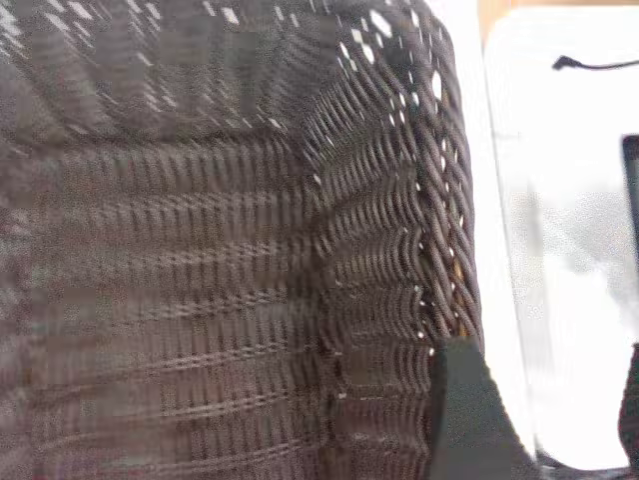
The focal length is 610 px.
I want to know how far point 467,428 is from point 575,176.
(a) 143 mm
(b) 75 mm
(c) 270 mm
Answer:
c
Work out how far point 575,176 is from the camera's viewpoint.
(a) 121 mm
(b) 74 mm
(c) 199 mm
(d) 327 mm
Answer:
d
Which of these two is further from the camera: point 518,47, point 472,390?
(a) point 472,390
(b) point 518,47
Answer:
b
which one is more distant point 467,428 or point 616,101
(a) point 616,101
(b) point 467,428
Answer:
a
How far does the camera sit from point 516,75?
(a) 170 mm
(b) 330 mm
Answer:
b
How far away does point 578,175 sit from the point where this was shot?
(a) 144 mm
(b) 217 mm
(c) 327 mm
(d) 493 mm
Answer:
c
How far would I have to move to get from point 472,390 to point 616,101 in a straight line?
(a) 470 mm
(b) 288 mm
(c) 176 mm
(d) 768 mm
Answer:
b
